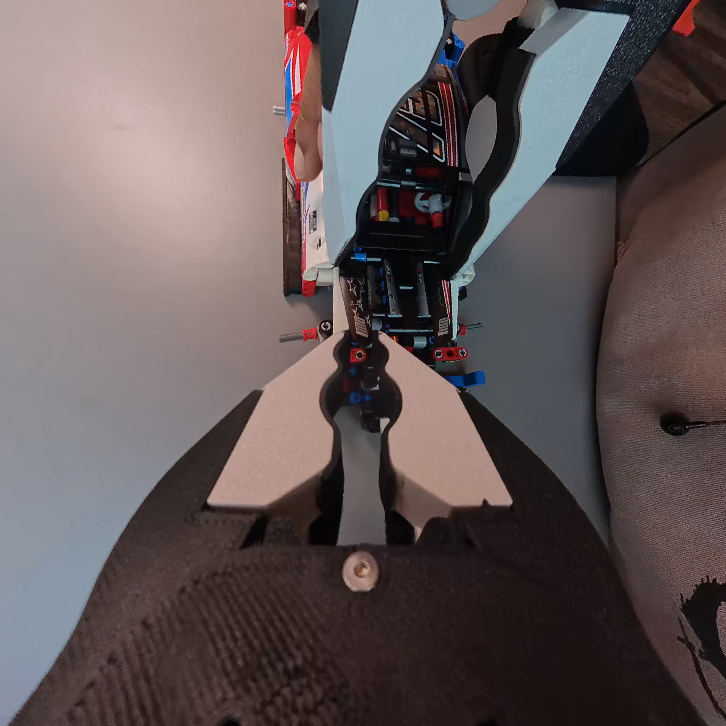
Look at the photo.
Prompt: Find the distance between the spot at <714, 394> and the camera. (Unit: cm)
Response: 16.8

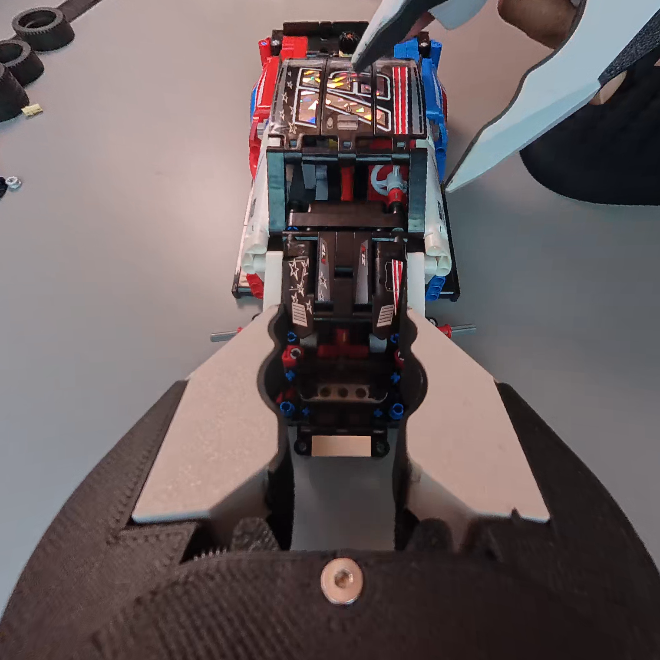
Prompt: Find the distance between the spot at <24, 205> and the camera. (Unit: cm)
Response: 24.4

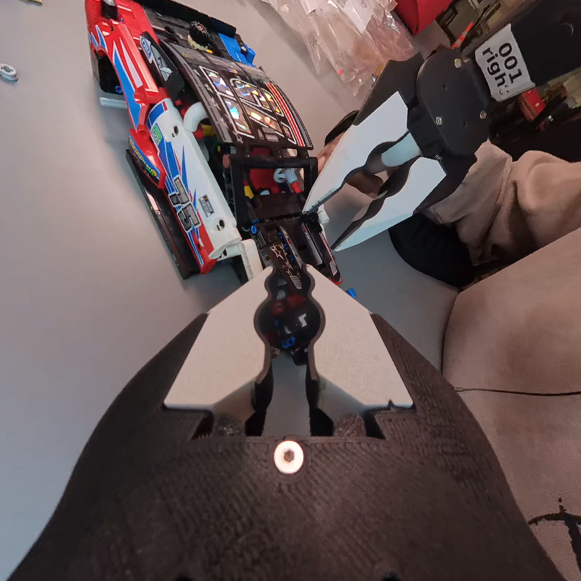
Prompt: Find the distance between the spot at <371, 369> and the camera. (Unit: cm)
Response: 7.4

